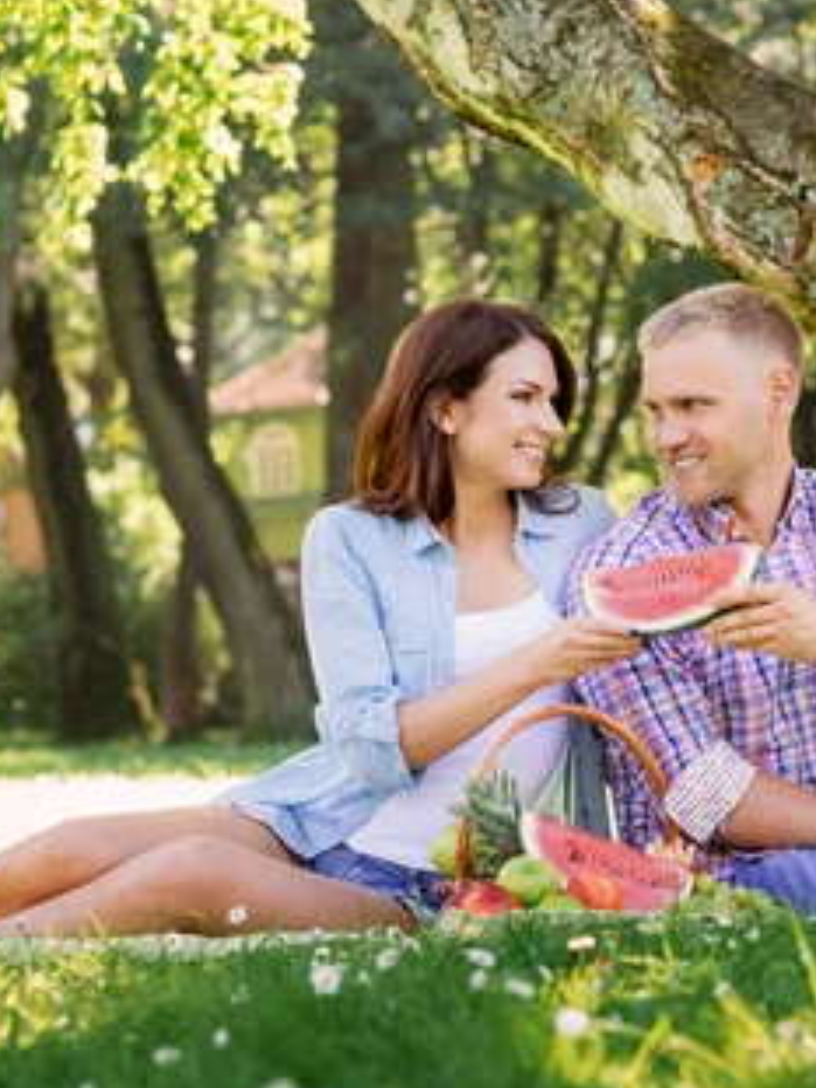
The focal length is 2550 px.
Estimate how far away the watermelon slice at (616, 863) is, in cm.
527.7
